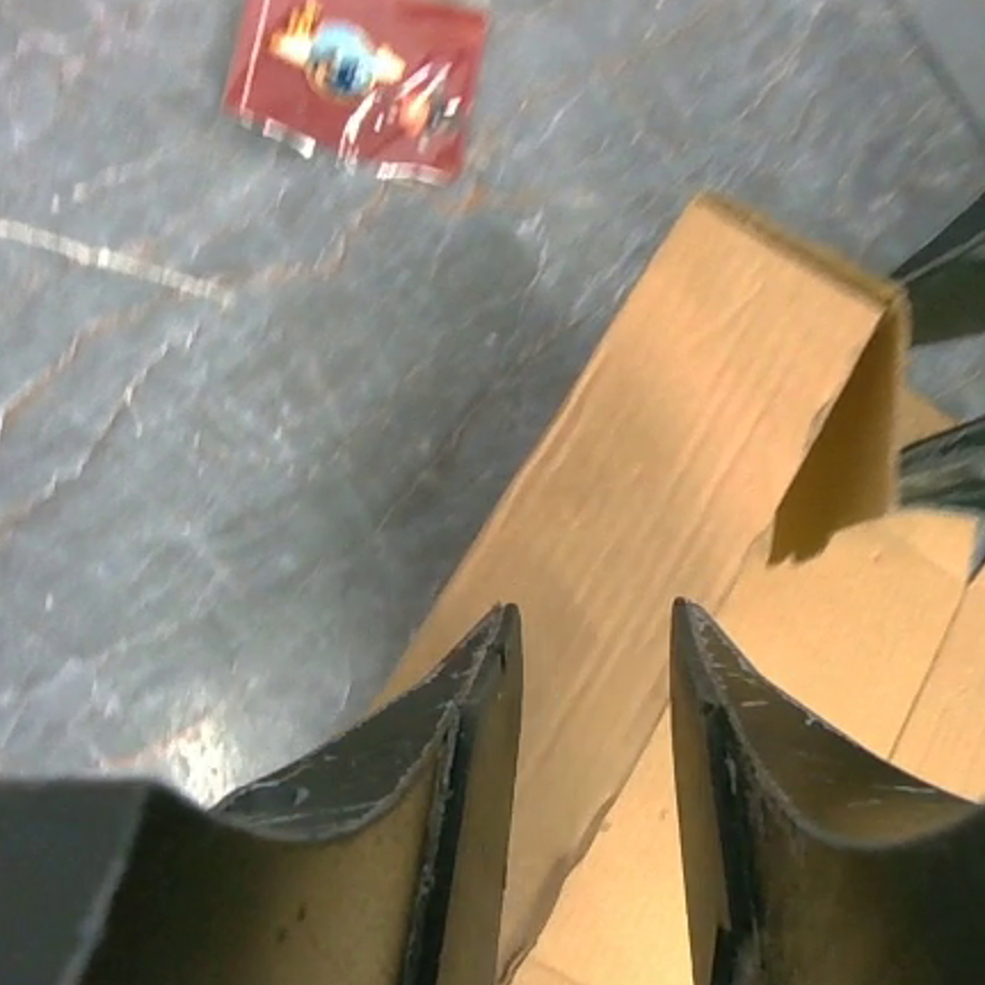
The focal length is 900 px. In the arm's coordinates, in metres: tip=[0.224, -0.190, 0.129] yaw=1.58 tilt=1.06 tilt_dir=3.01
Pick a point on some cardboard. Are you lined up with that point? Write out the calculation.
Cardboard: at (716, 465)
Going straight down, the gripper lands at: (559, 637)
Offset right in the image ≈ 0.032 m
Offset up in the image ≈ 0.036 m
Image right, in the arm's axes = (cos(yaw), sin(yaw)) = (cos(1.58), sin(1.58)) = (-0.009, 1.000)
Image up, in the arm's axes = (-sin(yaw), cos(yaw)) = (-1.000, -0.009)
Move = offset right × image right + offset up × image up = 0.032 × (-0.009, 1.000) + 0.036 × (-1.000, -0.009) = (-0.036, 0.032) m
Goal = tip + move = (0.224, -0.190) + (-0.036, 0.032) = (0.188, -0.158) m
Distance to move = √((-0.036)² + 0.032²) = 0.048 m
Lined up (within 0.02 m)? 0.048 ≥ 0.02, so no
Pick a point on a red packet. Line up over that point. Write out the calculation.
Red packet: at (355, 67)
Going straight down, the gripper lands at: (559, 637)
Offset right in the image ≈ -0.047 m
Offset up in the image ≈ 0.174 m
Image right, in the arm's axes = (cos(yaw), sin(yaw)) = (cos(1.58), sin(1.58)) = (-0.009, 1.000)
Image up, in the arm's axes = (-sin(yaw), cos(yaw)) = (-1.000, -0.009)
Move = offset right × image right + offset up × image up = -0.047 × (-0.009, 1.000) + 0.174 × (-1.000, -0.009) = (-0.174, -0.049) m
Goal = tip + move = (0.224, -0.190) + (-0.174, -0.049) = (0.050, -0.239) m
Distance to move = √((-0.174)² + (-0.049)²) = 0.181 m
Already lined up (within 0.02 m)? 0.181 ≥ 0.02, so no
